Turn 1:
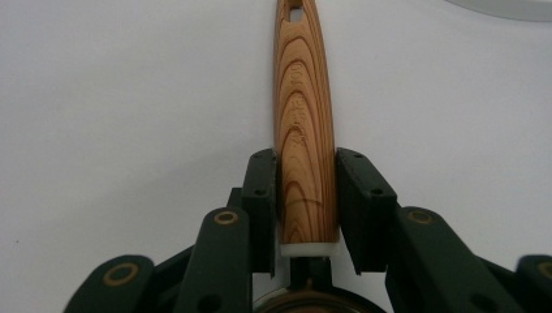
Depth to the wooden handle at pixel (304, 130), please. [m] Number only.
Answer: 0.09
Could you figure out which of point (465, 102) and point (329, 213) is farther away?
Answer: point (465, 102)
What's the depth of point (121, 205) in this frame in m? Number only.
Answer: 0.11
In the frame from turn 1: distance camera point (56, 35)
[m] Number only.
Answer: 0.13
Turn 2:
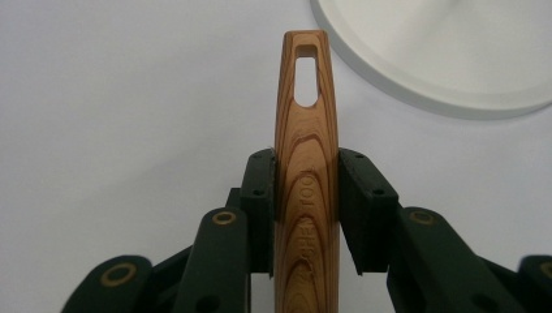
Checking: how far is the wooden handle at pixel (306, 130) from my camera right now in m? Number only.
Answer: 0.09
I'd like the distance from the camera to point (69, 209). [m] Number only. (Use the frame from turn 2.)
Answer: 0.14
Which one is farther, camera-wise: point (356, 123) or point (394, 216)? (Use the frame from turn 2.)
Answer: point (356, 123)
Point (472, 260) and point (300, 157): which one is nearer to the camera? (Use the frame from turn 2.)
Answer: point (472, 260)
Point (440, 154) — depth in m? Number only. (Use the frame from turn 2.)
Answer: 0.16
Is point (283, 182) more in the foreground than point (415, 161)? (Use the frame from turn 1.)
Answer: Yep
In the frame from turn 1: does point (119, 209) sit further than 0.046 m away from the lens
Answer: Yep
